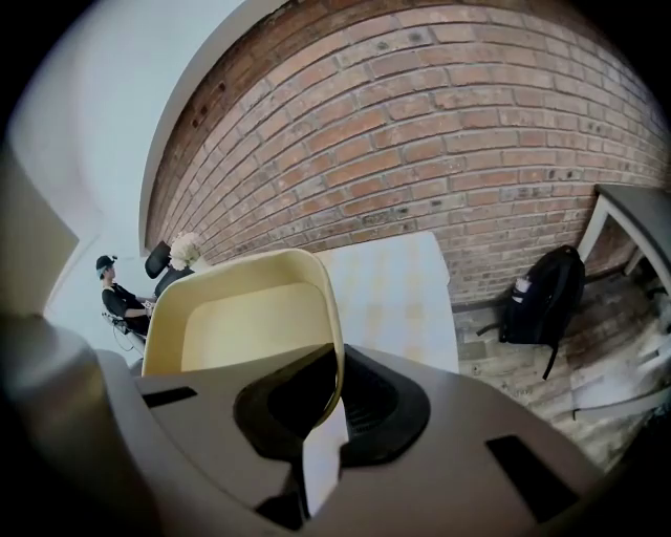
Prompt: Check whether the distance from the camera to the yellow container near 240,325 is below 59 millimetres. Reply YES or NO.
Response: NO

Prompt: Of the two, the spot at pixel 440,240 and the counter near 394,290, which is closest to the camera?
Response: the counter near 394,290

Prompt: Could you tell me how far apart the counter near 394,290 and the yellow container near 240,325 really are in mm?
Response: 253 millimetres

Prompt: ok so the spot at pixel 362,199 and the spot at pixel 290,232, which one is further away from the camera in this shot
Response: the spot at pixel 290,232

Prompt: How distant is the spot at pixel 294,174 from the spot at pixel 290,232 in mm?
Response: 254 millimetres

